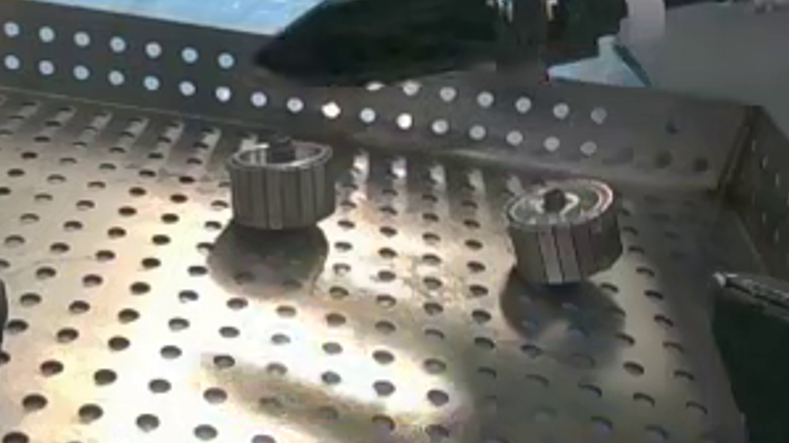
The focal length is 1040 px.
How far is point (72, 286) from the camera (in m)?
0.312
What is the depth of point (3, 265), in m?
0.321
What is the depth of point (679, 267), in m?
0.348
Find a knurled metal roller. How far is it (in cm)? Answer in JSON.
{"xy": [563, 225], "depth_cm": 32.7}
